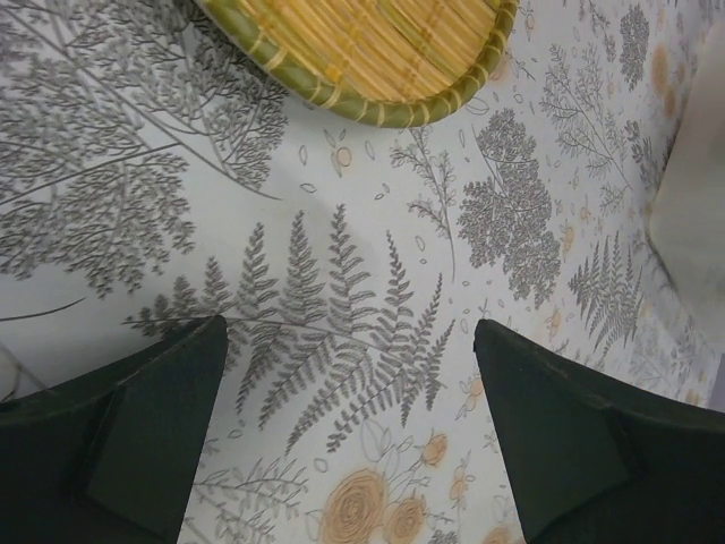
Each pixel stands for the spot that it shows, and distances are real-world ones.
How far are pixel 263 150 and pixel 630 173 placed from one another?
336 mm

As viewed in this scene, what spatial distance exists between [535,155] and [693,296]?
32.7 centimetres

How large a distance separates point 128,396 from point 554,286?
0.283 metres

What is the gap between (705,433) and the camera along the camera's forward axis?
0.054m

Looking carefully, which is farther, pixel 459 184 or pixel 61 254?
pixel 459 184

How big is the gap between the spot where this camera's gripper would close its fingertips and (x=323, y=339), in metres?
0.036

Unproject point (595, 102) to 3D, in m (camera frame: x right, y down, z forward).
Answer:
(0.171, -0.123, 0.311)

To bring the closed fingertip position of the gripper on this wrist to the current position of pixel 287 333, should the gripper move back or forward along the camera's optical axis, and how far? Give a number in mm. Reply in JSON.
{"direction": "forward", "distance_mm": 22}

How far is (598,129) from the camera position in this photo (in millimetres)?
318

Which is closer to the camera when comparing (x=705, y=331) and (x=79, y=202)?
(x=79, y=202)

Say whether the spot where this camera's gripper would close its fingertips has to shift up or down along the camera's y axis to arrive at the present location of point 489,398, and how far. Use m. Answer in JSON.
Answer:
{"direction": "down", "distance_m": 0.020}

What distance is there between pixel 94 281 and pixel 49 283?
1.1 cm

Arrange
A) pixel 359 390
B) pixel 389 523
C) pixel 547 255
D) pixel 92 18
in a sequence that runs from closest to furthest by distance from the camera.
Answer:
pixel 92 18
pixel 359 390
pixel 389 523
pixel 547 255

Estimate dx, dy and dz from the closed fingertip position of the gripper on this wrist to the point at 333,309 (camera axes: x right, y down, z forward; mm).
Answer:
(-7, -4, 35)

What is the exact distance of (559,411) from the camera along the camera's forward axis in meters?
0.090

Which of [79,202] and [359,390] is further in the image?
[359,390]

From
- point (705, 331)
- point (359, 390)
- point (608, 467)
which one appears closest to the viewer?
point (608, 467)

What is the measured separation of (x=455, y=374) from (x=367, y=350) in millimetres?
69

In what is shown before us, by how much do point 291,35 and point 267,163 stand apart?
42 mm

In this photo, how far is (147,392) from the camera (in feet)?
0.309

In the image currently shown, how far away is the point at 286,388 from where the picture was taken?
17.4cm

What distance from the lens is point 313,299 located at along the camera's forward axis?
177 mm

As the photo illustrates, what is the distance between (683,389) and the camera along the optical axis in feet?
1.804

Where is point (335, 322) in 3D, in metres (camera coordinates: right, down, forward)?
(-0.007, 0.019, 0.185)

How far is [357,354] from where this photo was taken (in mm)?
195

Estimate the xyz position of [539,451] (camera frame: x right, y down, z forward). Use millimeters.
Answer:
(42, 40, 100)

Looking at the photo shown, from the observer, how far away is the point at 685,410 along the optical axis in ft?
0.246
